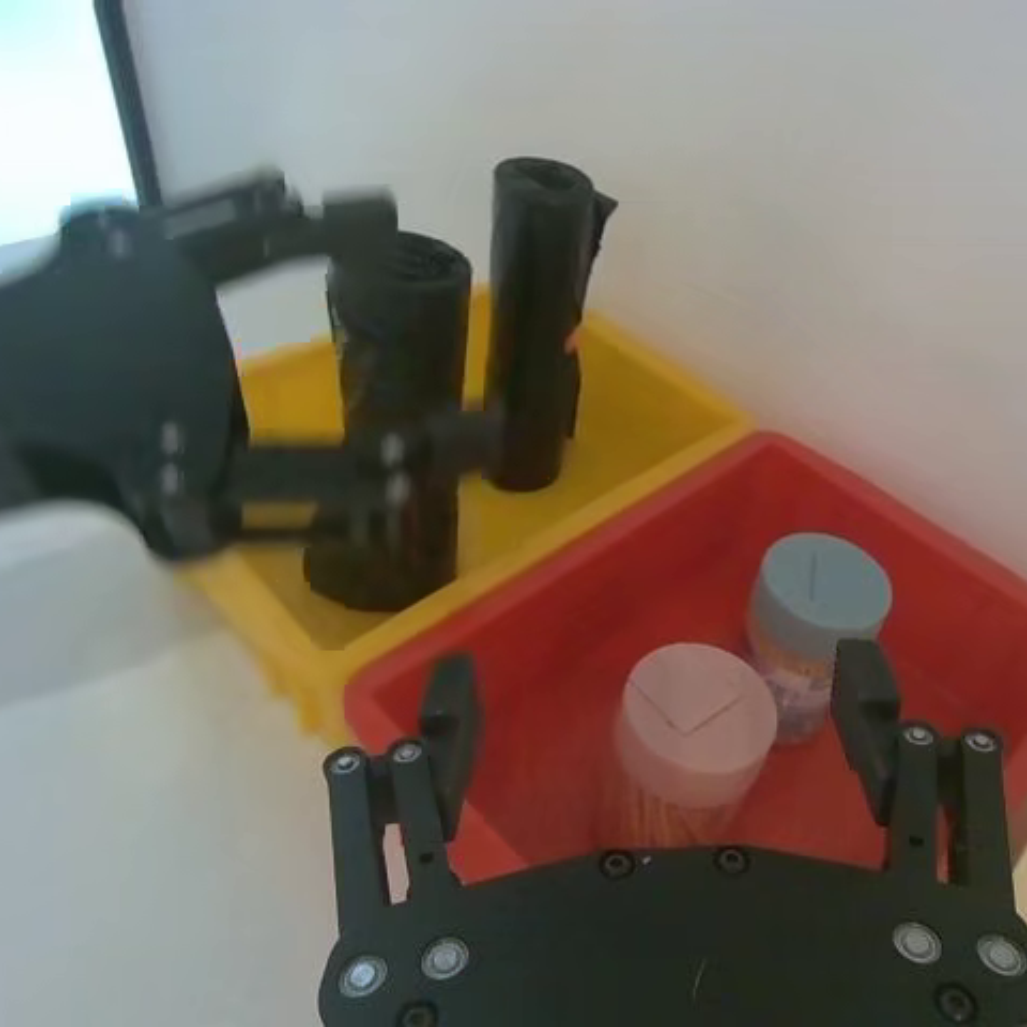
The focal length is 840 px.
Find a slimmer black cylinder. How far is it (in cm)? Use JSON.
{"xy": [540, 302], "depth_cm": 37.1}
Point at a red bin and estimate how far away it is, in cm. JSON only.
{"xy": [1004, 619], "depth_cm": 34.3}
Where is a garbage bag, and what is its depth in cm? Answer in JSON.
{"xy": [394, 375], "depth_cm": 29.3}
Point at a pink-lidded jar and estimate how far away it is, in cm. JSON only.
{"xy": [696, 715], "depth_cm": 26.0}
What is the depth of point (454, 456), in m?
0.165
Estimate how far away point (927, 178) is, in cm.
33.6
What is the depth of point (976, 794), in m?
0.138
